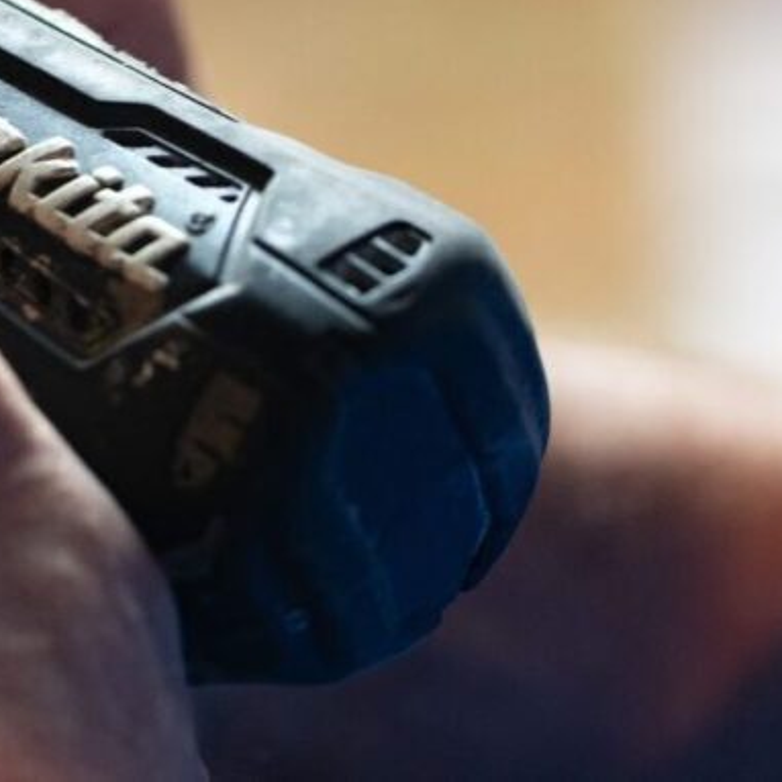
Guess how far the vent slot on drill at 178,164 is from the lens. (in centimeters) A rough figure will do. 47 cm
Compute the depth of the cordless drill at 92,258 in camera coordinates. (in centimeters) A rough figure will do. 46 cm
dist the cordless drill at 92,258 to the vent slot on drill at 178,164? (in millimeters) 25 mm
